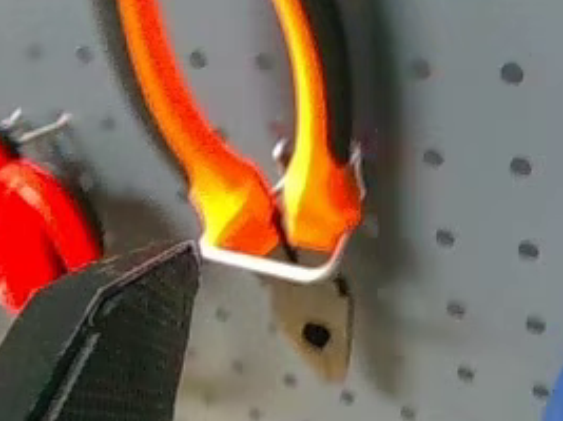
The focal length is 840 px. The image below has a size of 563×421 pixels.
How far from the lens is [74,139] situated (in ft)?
1.039

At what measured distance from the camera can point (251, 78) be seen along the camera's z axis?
9.86 inches

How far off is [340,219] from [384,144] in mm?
27

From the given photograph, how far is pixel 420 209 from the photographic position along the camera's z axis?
23.9cm

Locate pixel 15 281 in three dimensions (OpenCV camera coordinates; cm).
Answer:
(-9.2, 2.5, 30.8)

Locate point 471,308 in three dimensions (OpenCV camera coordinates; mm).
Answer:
(58, 30, 248)

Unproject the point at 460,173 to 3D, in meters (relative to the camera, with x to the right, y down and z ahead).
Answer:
(0.049, -0.010, 0.225)

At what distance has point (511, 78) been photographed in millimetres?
201

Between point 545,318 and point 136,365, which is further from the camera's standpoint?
point 545,318

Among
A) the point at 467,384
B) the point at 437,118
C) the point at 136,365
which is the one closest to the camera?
the point at 136,365

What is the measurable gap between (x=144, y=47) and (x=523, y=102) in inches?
3.61

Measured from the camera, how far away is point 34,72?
1.024ft

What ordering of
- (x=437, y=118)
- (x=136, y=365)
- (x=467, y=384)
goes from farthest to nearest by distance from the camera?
(x=467, y=384), (x=437, y=118), (x=136, y=365)

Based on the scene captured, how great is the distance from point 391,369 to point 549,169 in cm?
10.3

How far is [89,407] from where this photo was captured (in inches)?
2.86

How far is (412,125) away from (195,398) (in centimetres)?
18.8

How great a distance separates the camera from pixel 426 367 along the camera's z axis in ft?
0.890

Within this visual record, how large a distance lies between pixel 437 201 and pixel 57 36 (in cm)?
14.4

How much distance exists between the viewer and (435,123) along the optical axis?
0.221 meters

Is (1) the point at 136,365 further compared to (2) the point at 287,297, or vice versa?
(2) the point at 287,297

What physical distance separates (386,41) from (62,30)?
0.416ft

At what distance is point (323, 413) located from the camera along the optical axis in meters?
0.316
